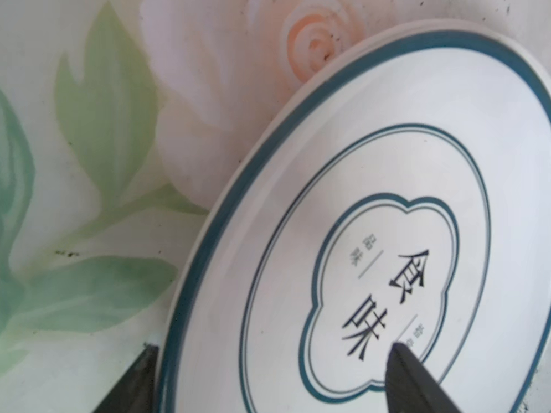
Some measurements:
Question: Under 3 cm from my fingertips to the matching white plate at (392, 222)?
Answer: nope

